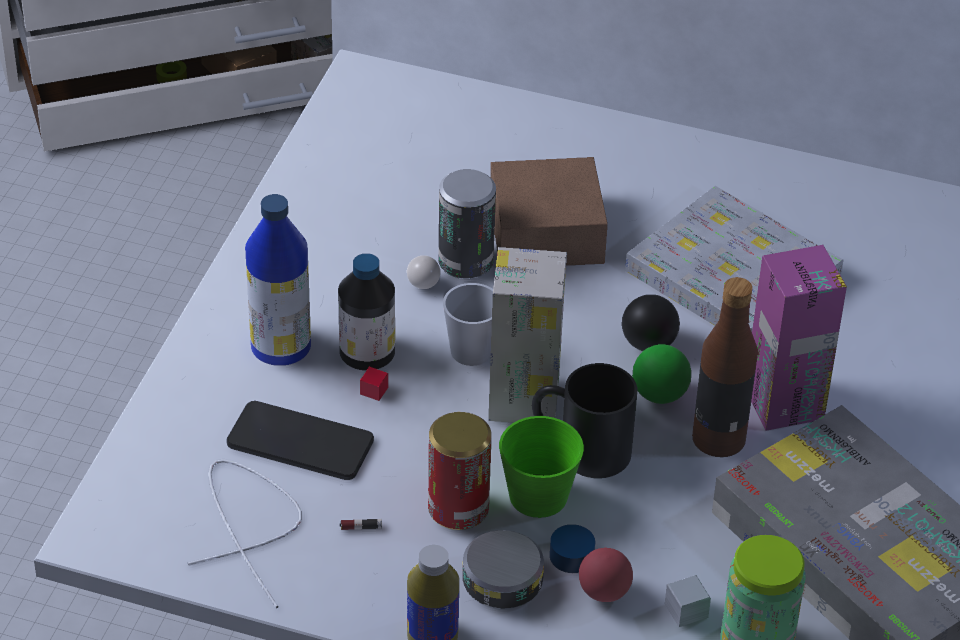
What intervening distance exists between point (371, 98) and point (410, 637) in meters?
0.89

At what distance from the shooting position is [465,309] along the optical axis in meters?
2.89

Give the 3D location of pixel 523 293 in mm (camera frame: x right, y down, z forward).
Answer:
(46, -28, 2688)

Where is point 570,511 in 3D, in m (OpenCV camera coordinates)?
(0.098, 0.207, 2.730)

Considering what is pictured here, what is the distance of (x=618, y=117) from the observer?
10.546 ft

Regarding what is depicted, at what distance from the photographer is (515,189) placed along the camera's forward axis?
3.01 metres

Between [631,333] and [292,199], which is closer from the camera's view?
[631,333]

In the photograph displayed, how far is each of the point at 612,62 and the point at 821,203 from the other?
0.32 meters

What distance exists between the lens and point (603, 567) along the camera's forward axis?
102.50 inches

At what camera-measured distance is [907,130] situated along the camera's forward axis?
3.10 meters

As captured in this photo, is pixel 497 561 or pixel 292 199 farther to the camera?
pixel 292 199

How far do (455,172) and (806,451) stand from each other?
0.54m

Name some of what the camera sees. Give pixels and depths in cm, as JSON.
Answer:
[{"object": "ball", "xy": [662, 374], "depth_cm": 280.4}]

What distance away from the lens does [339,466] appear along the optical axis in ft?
9.05

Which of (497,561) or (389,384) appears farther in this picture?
(389,384)

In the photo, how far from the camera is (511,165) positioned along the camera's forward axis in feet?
9.98

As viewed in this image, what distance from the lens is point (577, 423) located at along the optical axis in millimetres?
2719

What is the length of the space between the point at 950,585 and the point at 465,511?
51.2cm
